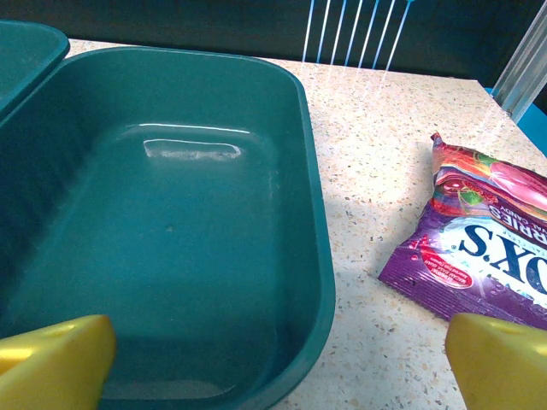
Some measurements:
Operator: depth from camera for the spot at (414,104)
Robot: 14.6 in
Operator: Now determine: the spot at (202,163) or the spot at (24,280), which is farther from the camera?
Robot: the spot at (202,163)
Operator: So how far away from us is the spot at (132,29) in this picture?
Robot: 15.7 in
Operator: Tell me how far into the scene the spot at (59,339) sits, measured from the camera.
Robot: 3.0 in
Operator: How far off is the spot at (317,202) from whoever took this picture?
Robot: 6.0 in
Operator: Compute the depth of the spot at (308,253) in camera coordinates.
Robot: 5.7 in
